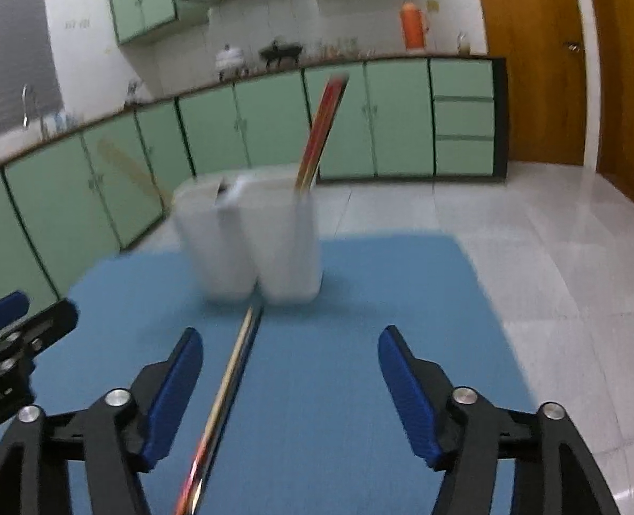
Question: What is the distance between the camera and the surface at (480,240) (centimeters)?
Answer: 132.1cm

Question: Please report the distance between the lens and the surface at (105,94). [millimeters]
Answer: 1868mm

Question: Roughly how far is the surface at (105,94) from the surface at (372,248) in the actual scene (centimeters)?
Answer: 250.5cm

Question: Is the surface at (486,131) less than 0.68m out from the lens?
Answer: no

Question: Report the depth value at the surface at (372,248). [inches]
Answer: 16.5in

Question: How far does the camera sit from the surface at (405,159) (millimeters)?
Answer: 1874mm

